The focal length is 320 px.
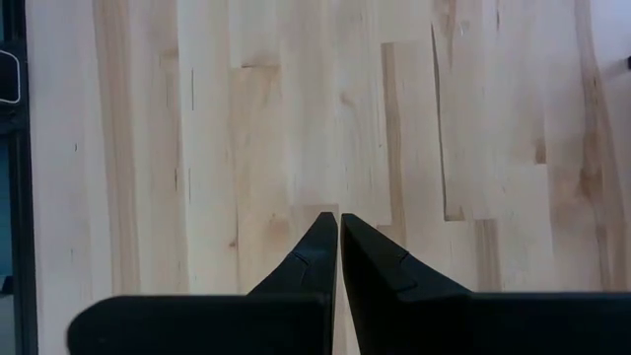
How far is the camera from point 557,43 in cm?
26.5

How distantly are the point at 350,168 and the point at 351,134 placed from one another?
0.028 meters

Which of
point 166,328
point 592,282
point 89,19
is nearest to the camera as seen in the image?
point 166,328

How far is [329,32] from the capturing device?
0.902 feet

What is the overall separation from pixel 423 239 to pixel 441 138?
86 mm

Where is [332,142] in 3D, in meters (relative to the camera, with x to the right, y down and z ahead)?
(0.016, -0.028, 0.274)

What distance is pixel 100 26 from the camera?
285 mm

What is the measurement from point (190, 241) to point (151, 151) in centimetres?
8.6

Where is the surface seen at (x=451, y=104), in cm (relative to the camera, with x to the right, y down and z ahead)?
(11.5, -6.0, 26.9)

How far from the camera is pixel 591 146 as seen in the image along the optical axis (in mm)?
262

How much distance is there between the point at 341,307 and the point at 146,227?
183mm

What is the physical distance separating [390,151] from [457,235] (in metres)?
0.090

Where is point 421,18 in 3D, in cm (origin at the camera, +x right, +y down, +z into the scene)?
(9.1, -13.3, 27.1)

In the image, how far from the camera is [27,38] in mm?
288

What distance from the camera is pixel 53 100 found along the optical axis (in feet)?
0.938

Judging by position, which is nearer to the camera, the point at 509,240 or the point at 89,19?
the point at 509,240

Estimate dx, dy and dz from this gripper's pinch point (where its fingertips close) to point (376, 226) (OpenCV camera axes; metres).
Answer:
(0.042, 0.025, 0.162)

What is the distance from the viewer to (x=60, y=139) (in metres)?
0.285

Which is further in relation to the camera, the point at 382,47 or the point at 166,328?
the point at 382,47

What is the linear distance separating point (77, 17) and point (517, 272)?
443 millimetres

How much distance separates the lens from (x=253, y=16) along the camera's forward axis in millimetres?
279

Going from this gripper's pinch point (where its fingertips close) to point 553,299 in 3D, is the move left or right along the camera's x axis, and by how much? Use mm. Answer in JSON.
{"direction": "right", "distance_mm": 16}

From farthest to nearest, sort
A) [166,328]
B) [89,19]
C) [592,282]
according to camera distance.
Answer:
[89,19] → [592,282] → [166,328]

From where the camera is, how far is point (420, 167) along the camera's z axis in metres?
0.270

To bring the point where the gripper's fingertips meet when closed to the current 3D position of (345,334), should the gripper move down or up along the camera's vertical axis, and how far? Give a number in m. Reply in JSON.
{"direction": "down", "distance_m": 0.117}

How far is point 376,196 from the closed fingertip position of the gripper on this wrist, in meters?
0.167

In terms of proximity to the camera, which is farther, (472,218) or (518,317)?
(472,218)
